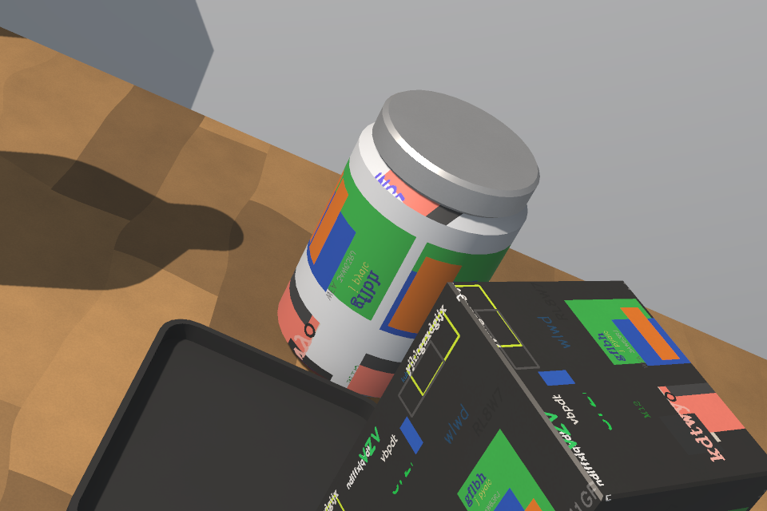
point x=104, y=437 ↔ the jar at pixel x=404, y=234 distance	14.7 cm
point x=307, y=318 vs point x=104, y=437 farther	point x=307, y=318
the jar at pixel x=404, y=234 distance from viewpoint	53.1 cm
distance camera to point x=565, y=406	30.8 cm
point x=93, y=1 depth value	77.3 cm
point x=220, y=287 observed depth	60.7 cm
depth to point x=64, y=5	77.6 cm
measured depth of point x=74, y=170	63.2 cm
